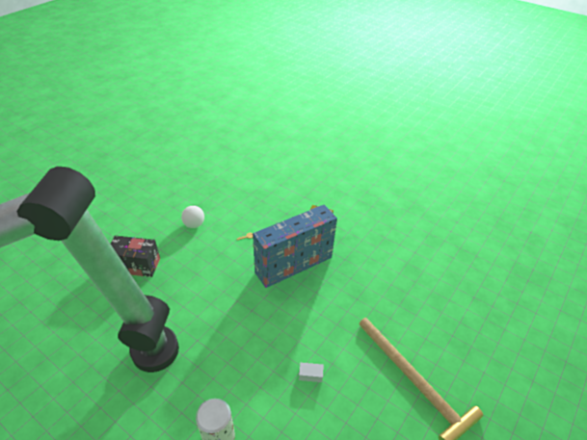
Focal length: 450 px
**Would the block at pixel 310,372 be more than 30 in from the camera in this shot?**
yes

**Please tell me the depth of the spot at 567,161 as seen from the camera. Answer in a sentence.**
It's about 64.6 in away.

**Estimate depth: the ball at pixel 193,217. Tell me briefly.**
Somewhere near 51.1 in.

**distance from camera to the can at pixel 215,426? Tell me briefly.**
Maybe 31.9 in.

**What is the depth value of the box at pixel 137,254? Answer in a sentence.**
It's roughly 45.7 in from the lens.

